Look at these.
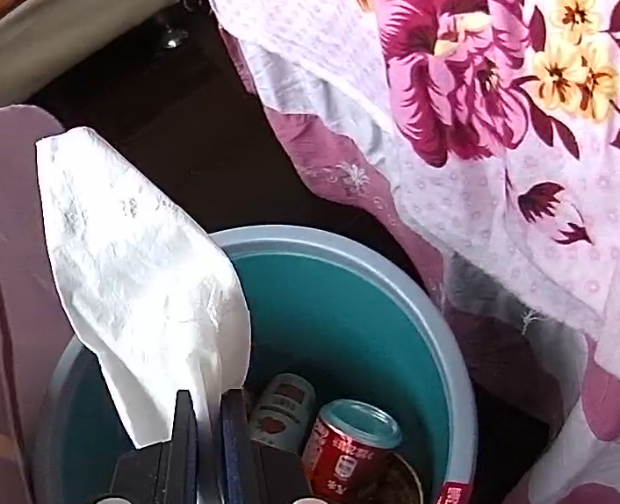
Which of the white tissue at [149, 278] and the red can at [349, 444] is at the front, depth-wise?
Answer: the white tissue
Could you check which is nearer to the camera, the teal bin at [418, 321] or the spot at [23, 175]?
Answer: the teal bin at [418, 321]
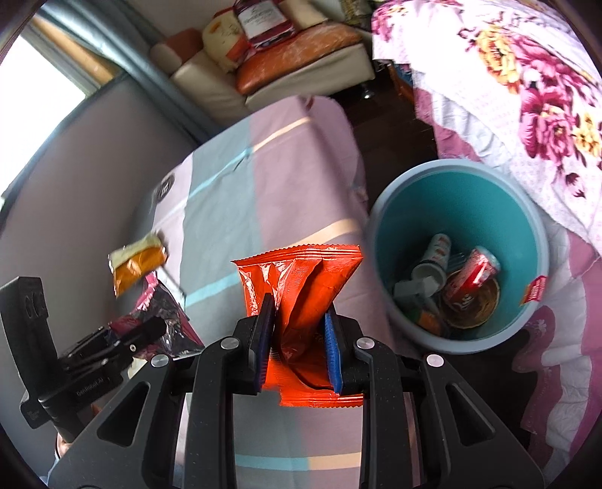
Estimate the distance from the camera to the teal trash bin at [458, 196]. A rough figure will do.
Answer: approx. 11 inches
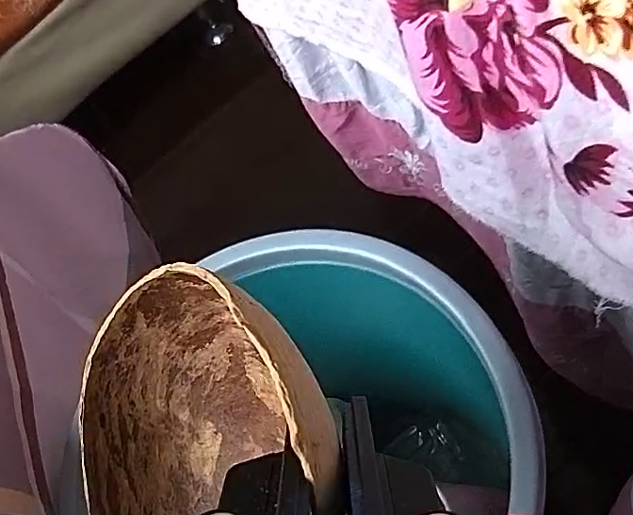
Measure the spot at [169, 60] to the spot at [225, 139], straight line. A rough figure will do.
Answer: approx. 14 inches
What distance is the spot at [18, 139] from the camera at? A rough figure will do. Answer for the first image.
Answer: approx. 19 inches
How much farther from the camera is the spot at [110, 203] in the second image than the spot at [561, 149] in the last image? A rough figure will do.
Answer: 15 inches
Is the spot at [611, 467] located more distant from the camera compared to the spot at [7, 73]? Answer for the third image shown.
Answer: no
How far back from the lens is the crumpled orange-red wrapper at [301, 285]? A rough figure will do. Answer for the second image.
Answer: approx. 4 inches
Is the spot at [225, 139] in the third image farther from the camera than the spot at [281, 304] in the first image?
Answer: yes
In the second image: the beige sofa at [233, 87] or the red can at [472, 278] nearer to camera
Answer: the red can
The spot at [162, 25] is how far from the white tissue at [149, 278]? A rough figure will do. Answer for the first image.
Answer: approx. 48 inches
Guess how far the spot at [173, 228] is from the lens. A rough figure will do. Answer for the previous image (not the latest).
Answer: approx. 15 inches
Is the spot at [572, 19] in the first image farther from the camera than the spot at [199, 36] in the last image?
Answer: no
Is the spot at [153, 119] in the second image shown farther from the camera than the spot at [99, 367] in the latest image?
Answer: yes
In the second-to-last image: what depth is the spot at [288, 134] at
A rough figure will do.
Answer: approx. 13 inches
